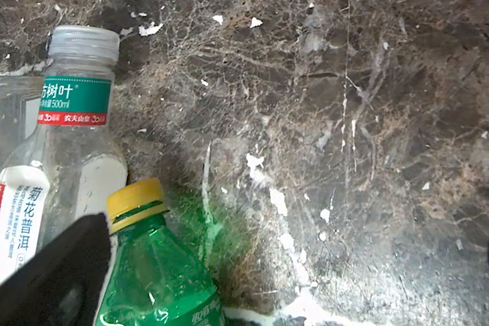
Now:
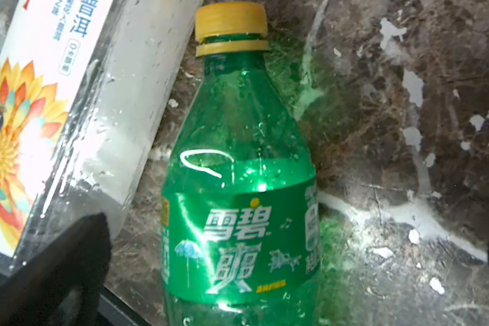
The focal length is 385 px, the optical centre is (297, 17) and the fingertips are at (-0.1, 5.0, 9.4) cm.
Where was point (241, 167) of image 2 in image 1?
[140, 314]
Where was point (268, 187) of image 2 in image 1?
[162, 323]
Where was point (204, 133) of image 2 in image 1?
[115, 294]
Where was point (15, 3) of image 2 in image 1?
out of view
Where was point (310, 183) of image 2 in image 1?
[199, 308]
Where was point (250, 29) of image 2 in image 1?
[143, 201]
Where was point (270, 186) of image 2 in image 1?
[164, 322]
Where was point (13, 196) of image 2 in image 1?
out of view
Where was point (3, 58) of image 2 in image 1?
out of view
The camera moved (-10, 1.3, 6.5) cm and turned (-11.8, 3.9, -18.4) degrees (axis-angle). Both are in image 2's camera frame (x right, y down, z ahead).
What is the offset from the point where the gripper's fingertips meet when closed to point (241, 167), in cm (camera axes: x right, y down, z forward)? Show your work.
Match in image 1: (140, 314)
Lens distortion: small
Without the rotation = (140, 314) rotated by (11.8, -3.9, 18.4) degrees = (60, 152)
Shift in x = 60 - 241 = -181 px
Pixels from centre = 60 - 297 = -237 px
Depth = (focal length * move right - pixels from centre * move ahead) / shift = (385 * (-10) - (-237) * 6.5) / (-181) = (-3850 - (-1540.5)) / (-181) = -2309.5 / (-181) = 12.8 cm
Right of the camera ~ -1.9 cm
Down from the camera ~ 4.7 cm
From the fingertips = (right, down, depth) - fingertips = (-1.9, 4.7, 12.8) - (-0.1, 5.0, 9.4) = (-1.8, -0.3, 3.4) cm
Between the fingers? no
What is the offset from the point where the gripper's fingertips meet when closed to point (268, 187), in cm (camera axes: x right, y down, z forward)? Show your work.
Match in image 1: (162, 323)
Lens distortion: small
Without the rotation = (162, 323) rotated by (11.8, -3.9, 18.4) degrees = (79, 164)
Shift in x = 79 - 268 = -189 px
Pixels from centre = 79 - 297 = -218 px
Depth = (focal length * move right - pixels from centre * move ahead) / shift = (385 * (-10) - (-218) * 6.5) / (-189) = (-3850 - (-1417)) / (-189) = -2433 / (-189) = 12.9 cm
Right of the camera ~ -1.0 cm
Down from the camera ~ 5.3 cm
From the fingertips = (right, down, depth) - fingertips = (-1.0, 5.3, 12.9) - (-0.1, 5.0, 9.4) = (-0.9, 0.3, 3.5) cm
Between the fingers? no
